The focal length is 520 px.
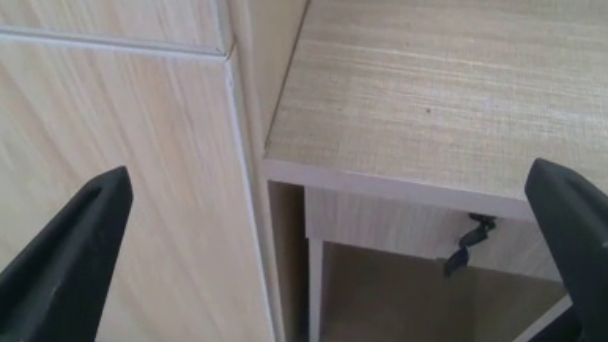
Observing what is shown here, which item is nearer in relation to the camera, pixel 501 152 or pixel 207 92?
pixel 207 92

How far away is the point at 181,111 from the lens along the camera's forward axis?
0.315 meters

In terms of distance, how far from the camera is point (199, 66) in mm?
283

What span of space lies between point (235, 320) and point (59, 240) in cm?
56.4

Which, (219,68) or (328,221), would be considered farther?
(328,221)

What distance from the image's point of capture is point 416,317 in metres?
0.857

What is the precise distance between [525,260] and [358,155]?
0.186 m

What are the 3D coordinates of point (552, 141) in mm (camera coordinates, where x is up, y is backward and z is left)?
(21, -378, -176)

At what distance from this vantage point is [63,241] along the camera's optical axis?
0.099 meters

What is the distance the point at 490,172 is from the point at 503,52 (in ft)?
0.396

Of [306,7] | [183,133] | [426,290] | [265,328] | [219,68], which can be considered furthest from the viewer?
[426,290]

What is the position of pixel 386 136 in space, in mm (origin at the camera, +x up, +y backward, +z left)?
(24, -378, -58)

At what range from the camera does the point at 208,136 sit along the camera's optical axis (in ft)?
1.089

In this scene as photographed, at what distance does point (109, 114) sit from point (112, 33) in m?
0.070

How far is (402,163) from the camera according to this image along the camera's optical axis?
365 mm

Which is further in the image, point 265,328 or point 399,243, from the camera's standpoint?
point 265,328

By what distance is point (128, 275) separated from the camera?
56.3cm

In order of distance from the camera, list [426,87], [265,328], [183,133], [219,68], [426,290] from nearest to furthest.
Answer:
[219,68]
[183,133]
[426,87]
[265,328]
[426,290]

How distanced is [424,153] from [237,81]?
148 millimetres

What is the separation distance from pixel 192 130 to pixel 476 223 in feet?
0.733

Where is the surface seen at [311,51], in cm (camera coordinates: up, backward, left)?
(9.7, -42.7, -0.4)

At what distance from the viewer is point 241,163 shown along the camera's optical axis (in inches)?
13.85

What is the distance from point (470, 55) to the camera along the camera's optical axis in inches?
16.81
